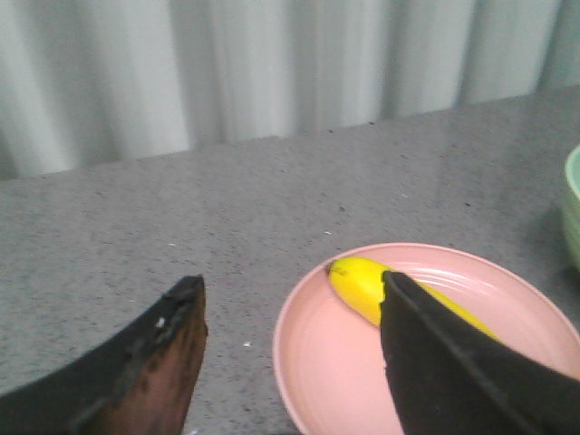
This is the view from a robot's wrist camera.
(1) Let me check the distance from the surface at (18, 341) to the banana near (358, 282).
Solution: 26.8 centimeters
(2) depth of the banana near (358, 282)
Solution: 33.0 centimeters
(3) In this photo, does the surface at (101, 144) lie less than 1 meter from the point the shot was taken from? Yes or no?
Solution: Yes
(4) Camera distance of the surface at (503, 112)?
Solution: 64.8 centimeters
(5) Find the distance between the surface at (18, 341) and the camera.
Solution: 35.3 centimeters
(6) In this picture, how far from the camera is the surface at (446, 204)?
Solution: 47.1 centimeters
